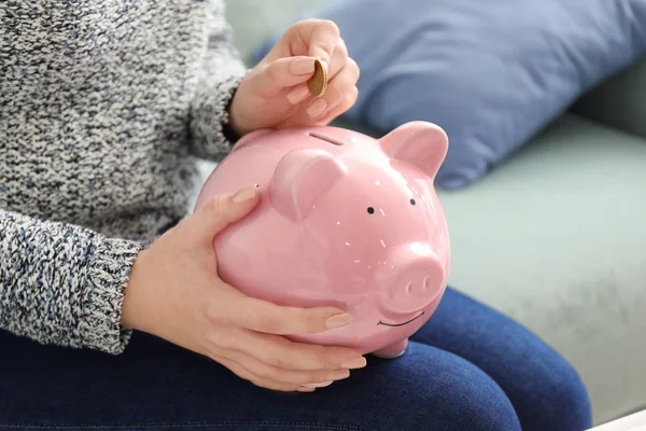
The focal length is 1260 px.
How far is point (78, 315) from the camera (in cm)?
85.4
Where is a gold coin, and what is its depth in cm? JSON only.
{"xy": [318, 79], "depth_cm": 89.8}
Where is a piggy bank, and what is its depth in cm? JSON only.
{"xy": [339, 227], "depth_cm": 80.5}
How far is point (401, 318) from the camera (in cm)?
83.3
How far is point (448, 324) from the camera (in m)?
1.04
